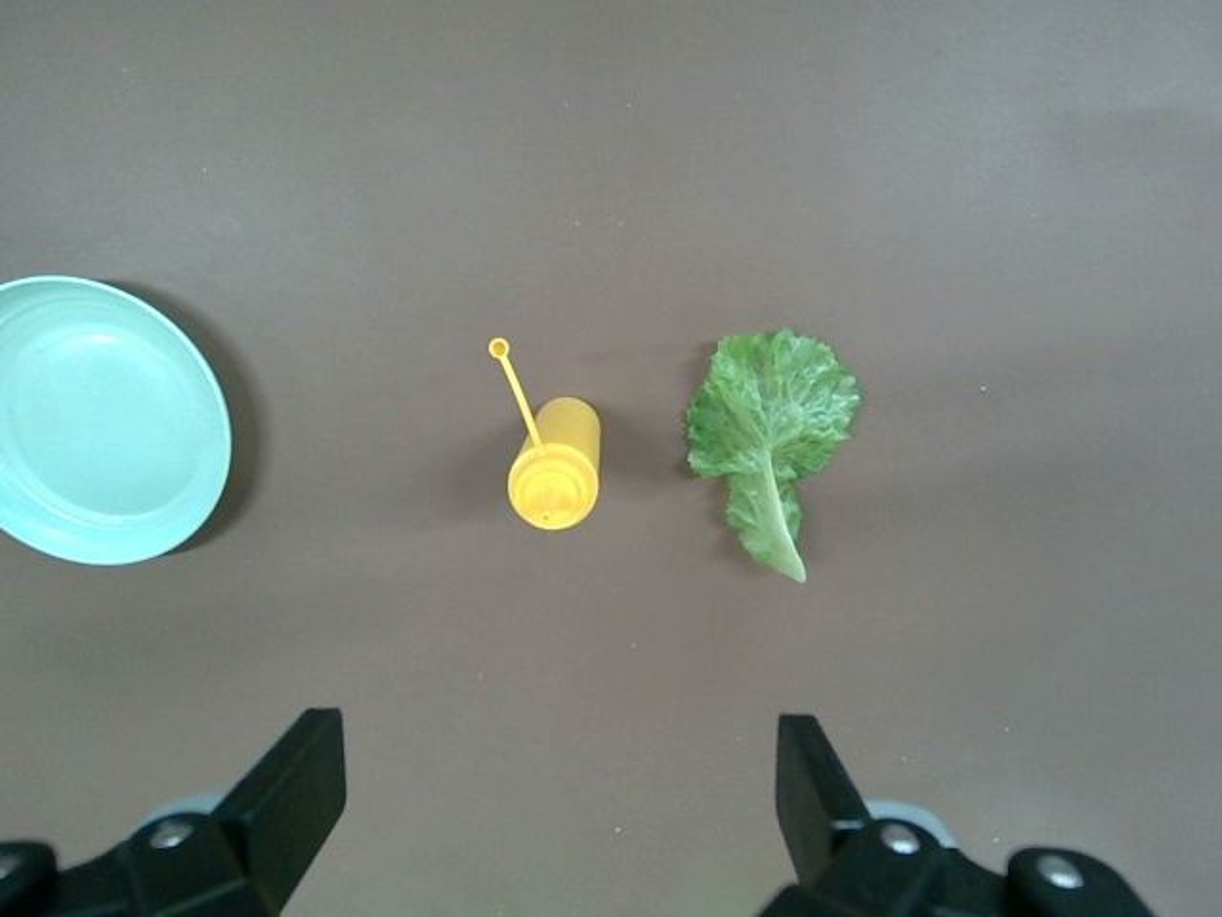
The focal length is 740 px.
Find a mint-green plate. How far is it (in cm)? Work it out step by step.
Location: (117, 444)
Edge pixels: (115, 289), (115, 564)
Size in pixels = 564 - 289 = 275 px
Actual size ≈ 19.3 cm
Distance = focal length * actual size / size in pixels = 740 * 19.3 / 275 = 51.9 cm
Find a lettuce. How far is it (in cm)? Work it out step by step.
Location: (774, 405)
Edge pixels: (735, 529), (796, 334)
Size in pixels = sqrt((796 - 735)^2 + (529 - 334)^2) = 204 px
Actual size ≈ 14.1 cm
Distance = focal length * actual size / size in pixels = 740 * 14.1 / 204 = 51.1 cm
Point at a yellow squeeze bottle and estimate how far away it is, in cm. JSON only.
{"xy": [554, 476], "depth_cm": 37.3}
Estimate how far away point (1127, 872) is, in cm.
62.6
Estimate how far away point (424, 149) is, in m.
0.475
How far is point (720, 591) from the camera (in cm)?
55.7
